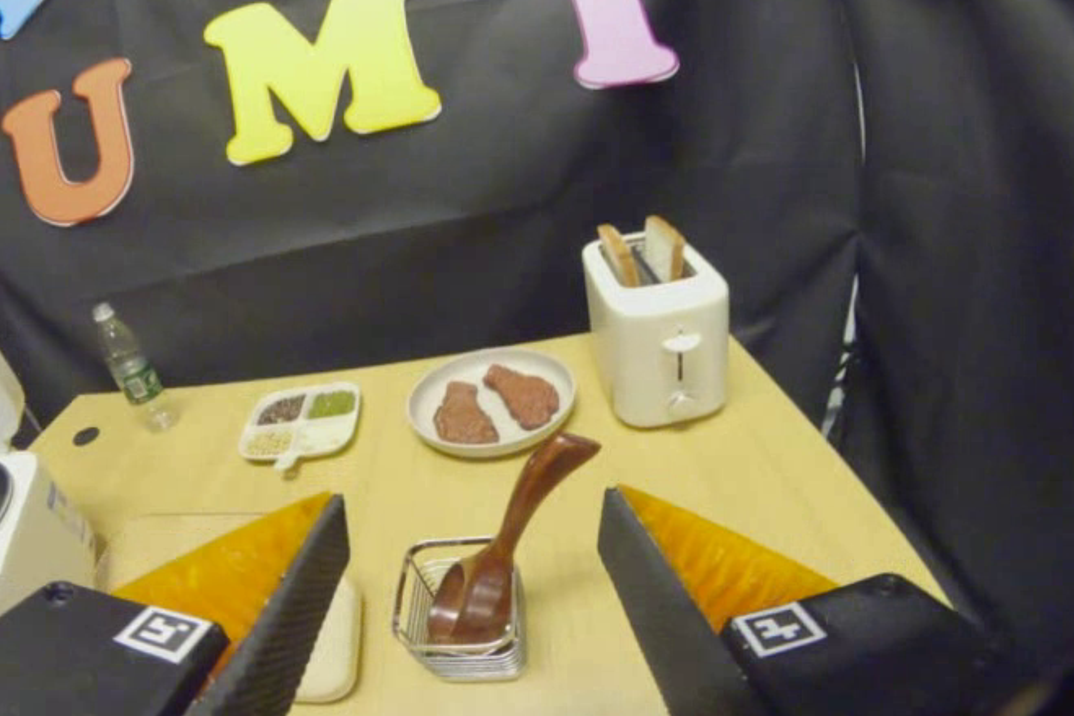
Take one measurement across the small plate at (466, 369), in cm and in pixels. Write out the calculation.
Real span ≈ 20.5 cm
Edges: (407, 417), (575, 389)
Span in pixels = √((575 - 407)² + (417 - 389)²) = 170 px
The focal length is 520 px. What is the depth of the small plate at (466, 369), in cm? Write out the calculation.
Depth = focal length × real span / span in pixels = 520 × 20.5 / 170 = 62.7 cm
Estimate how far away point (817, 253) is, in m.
0.833
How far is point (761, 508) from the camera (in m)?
0.373
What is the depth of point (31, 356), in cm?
83.6
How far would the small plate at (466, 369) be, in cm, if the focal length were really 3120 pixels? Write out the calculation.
Depth = focal length × real span / span in pixels = 3120 × 20.5 / 170 = 376.2 cm
